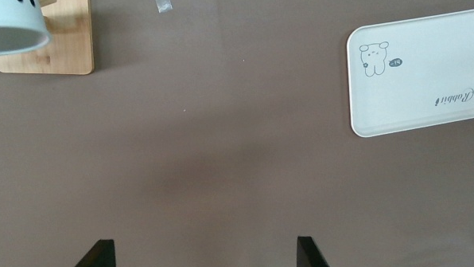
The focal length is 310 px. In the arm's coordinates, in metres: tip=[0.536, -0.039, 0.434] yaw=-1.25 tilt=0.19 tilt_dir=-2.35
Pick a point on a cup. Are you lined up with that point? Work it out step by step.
Cup: at (3, 9)
Going straight down, the gripper lands at: (202, 103)
Gap right in the picture ≈ -0.168 m
Gap up in the picture ≈ 0.137 m
Picture right, in the arm's axes = (cos(yaw), sin(yaw)) = (cos(-1.25), sin(-1.25)) = (0.315, -0.949)
Picture up, in the arm's axes = (-sin(yaw), cos(yaw)) = (0.949, 0.315)
Move = gap right × picture right + gap up × picture up = -0.168 × (0.315, -0.949) + 0.137 × (0.949, 0.315) = (0.077, 0.203) m
New position = tip + move = (0.536, -0.039) + (0.077, 0.203) = (0.613, 0.164) m
Length of the move = √(0.077² + 0.203²) = 0.217 m
Lined up (within 0.02 m)? 0.217 ≥ 0.02, so no
